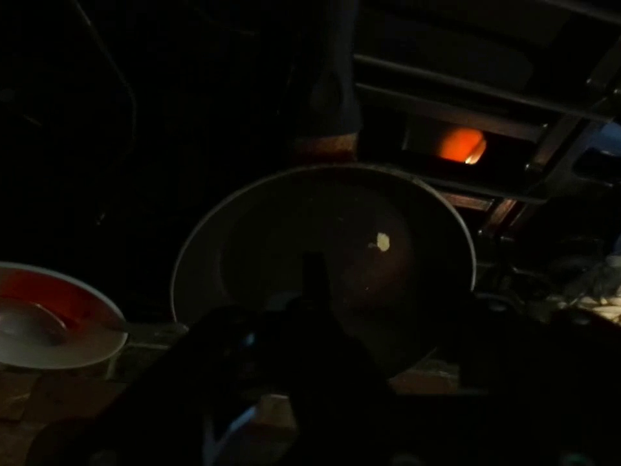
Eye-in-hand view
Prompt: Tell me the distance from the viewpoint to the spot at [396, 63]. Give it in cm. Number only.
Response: 25.7

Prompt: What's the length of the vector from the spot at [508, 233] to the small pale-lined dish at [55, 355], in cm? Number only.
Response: 34.3

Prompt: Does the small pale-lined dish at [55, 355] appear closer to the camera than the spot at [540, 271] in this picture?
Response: Yes.

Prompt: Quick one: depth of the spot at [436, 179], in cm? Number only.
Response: 33.6

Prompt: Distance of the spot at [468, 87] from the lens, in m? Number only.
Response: 0.275

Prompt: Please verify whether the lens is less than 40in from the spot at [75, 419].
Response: Yes.

